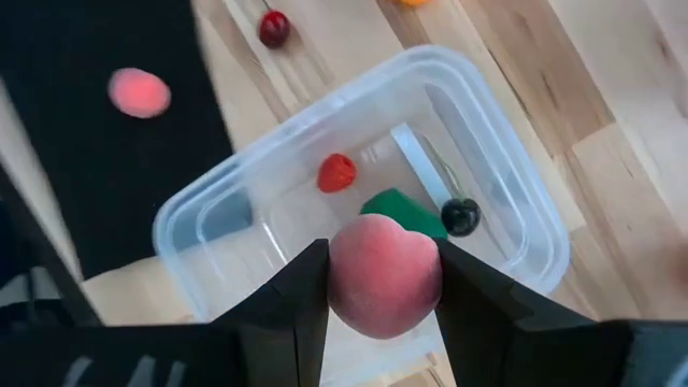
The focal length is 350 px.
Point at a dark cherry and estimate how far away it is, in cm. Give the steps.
Position in the image: (460, 218)
Edges: (441, 217), (479, 217)
Apparent span = 479 - 441 = 38 px
Actual span ≈ 2.3 cm
Distance = focal length × actual span / apparent span = 350 × 2.3 / 38 = 21.2 cm
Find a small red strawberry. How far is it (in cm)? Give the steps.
Position in the image: (338, 171)
Edges: (320, 190), (351, 159)
Apparent span = √((351 - 320)² + (190 - 159)²) = 44 px
Actual span ≈ 2.9 cm
Distance = focal length × actual span / apparent span = 350 × 2.9 / 44 = 23.1 cm
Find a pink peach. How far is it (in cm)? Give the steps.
Position in the image: (384, 273)
Edges: (383, 339), (386, 216)
Apparent span = √((386 - 383)² + (339 - 216)²) = 123 px
Actual span ≈ 3.1 cm
Distance = focal length × actual span / apparent span = 350 × 3.1 / 123 = 8.8 cm
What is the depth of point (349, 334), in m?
0.257
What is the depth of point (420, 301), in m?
0.086
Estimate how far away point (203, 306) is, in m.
0.179
